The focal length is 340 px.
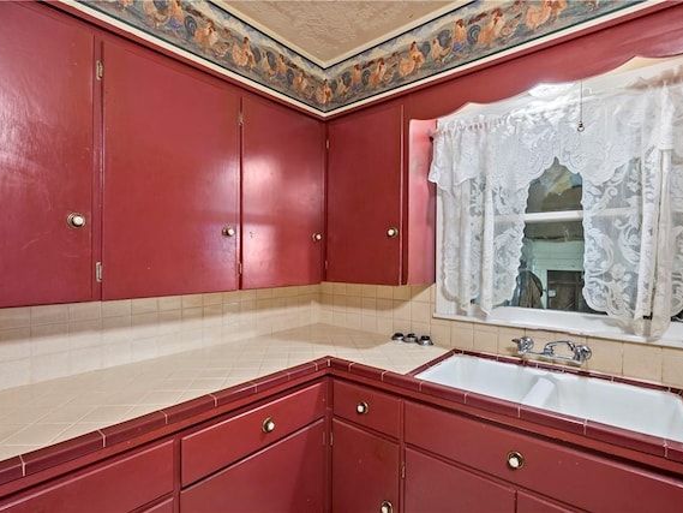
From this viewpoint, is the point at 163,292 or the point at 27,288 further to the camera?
the point at 163,292

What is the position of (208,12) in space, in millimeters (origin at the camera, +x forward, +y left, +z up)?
(1346, 535, 975)

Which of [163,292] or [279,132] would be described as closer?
[163,292]

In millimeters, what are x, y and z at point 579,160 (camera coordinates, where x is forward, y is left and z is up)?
(1424, -954, 387)

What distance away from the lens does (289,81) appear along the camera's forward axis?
169cm

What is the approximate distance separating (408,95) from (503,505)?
5.28 ft

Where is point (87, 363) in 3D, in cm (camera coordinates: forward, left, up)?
(129, 99, -42)

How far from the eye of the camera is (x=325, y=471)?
148cm

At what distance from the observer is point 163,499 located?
3.17 ft

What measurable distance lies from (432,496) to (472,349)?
0.70 metres

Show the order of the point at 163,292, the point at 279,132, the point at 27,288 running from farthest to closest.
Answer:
1. the point at 279,132
2. the point at 163,292
3. the point at 27,288

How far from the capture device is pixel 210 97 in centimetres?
134

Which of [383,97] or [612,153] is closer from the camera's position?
[612,153]

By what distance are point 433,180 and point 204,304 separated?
1.31 metres

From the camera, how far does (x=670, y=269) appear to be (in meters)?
1.28

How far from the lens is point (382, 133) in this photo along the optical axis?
167 cm

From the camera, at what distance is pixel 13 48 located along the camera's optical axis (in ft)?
2.90

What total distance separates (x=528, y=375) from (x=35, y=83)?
2000mm

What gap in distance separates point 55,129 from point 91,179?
16cm

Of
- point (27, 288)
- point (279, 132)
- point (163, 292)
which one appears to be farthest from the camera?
point (279, 132)

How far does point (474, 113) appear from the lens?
5.51 feet

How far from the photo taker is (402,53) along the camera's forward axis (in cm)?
160

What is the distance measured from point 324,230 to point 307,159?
0.38 meters
